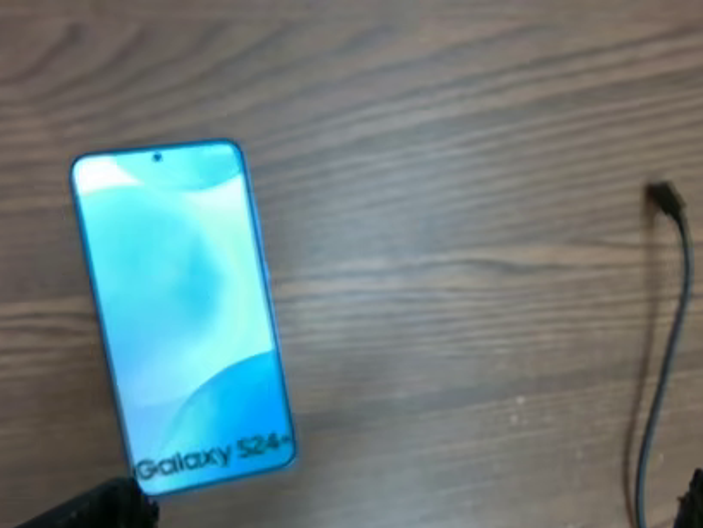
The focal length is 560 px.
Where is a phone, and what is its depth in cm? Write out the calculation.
Pixel: (165, 203)
Opposite edges: (153, 146), (218, 481)
Size in pixels = sqrt((218 - 153)^2 + (481 - 146)^2) = 341 px
True size: about 15.9 cm
Depth = focal length * true size / size in pixels = 560 * 15.9 / 341 = 26.1 cm
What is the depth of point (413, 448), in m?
0.298
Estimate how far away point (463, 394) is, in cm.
30.3
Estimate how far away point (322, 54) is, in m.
0.280
